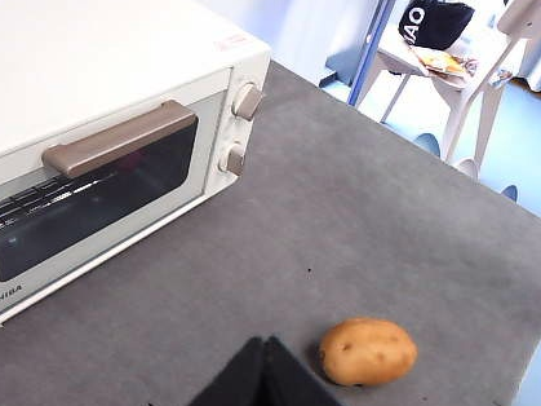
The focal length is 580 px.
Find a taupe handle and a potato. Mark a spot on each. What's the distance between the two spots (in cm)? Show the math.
Taupe handle: pixel (74, 159), depth ≈ 41.3 cm
Potato: pixel (366, 351), depth ≈ 53.6 cm
Difference across the image ≈ 27.7 cm
Depth difference = 53.6 - 41.3 = 12.3 cm
Distance = √(difference across the image² + depth difference²) = √(27.7² + 12.3²) = 30.3 cm
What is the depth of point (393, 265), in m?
0.706
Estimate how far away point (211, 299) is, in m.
0.602
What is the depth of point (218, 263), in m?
0.641
